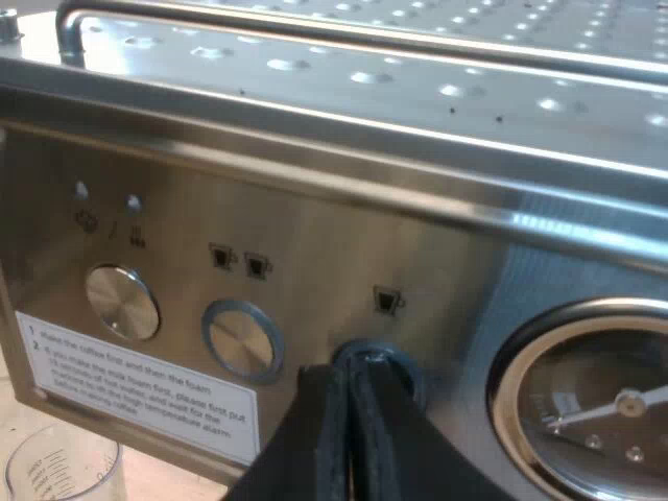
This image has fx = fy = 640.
Operator: Could you estimate how much farther the surface at (88, 213) is from the camera than the pressure gauge near (595, 407)?
Robot: ~21 mm
Operator: Quick one: depth of the round button near (407, 370)?
Robot: ~122 mm
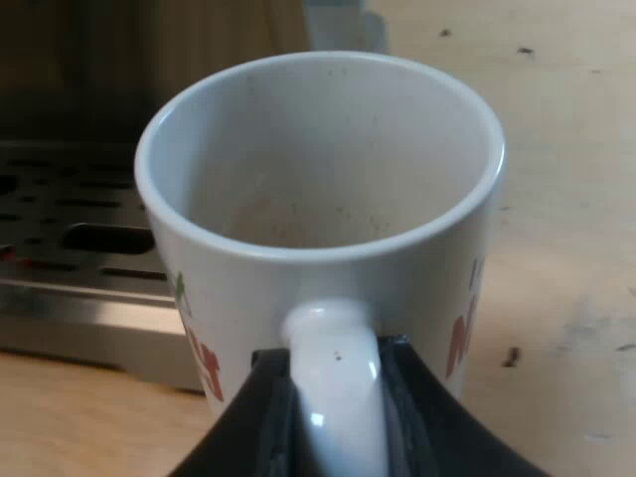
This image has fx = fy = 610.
Operator: Could you estimate how much farther the surface at (26, 453) is from the camera than the white ceramic mug near (299, 288)?
Robot: ~189 mm
Operator: Quick one: depth of the surface at (57, 291)?
Robot: ~306 mm
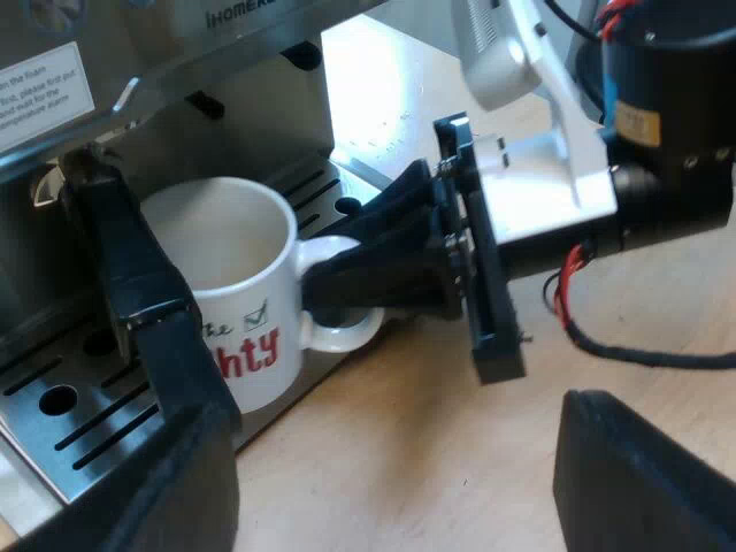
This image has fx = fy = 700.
Operator: Quick one: depth of the bench near (437, 460)?
Robot: ~413 mm
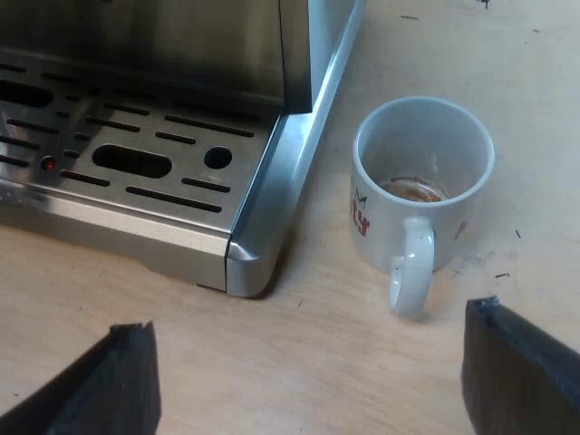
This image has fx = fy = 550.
Operator: Quick one: depth of the small red marker near (47, 164)?
Robot: ~385 mm
